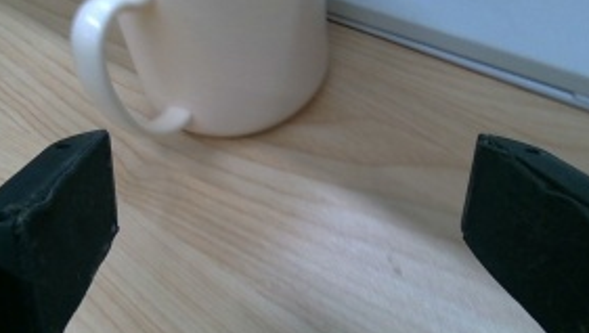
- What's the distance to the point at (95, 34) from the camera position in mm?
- about 120 millimetres
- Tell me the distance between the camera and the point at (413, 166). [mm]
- about 179 millimetres
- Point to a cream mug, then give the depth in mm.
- (214, 1), 136 millimetres
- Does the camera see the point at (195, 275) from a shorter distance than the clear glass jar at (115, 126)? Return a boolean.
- There isn't a clear glass jar in this view.
